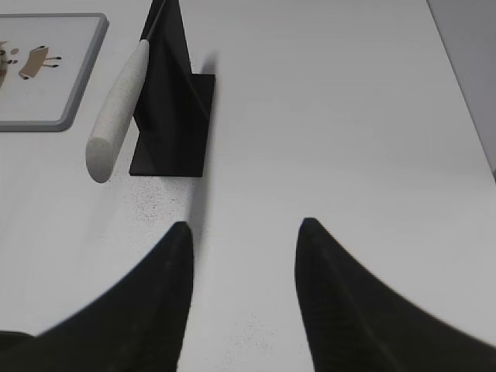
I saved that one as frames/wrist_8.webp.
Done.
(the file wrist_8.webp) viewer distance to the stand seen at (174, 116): 39.5 cm
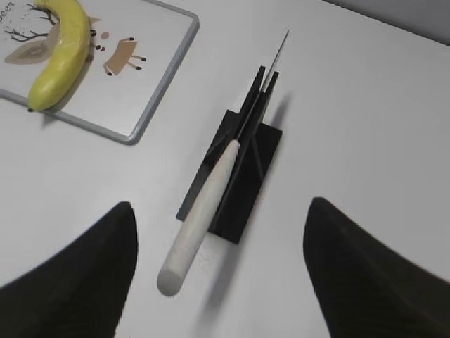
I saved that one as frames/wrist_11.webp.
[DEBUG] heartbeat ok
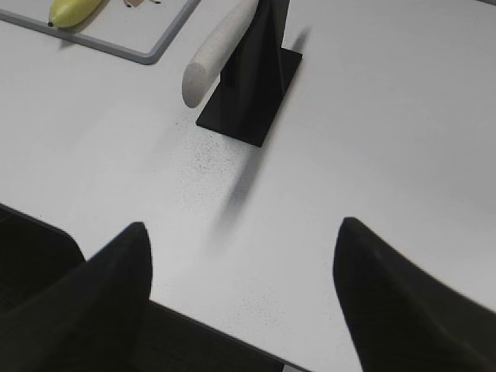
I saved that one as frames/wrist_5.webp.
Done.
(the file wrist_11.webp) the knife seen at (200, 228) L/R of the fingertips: Left
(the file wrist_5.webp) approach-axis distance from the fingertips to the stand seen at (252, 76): 28.6 cm
